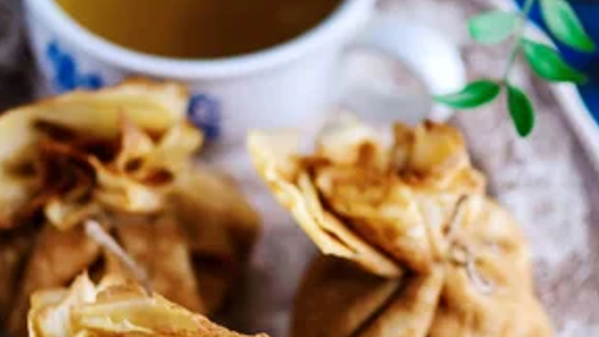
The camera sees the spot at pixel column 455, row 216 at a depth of 0.53 m.
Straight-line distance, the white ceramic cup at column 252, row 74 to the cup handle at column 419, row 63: 0.04 m.
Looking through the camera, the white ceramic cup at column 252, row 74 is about 0.56 m away.
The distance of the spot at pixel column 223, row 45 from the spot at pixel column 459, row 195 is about 0.09 m.
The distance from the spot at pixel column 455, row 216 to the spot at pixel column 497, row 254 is 0.02 m.
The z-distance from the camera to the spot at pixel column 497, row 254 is 0.54 m.
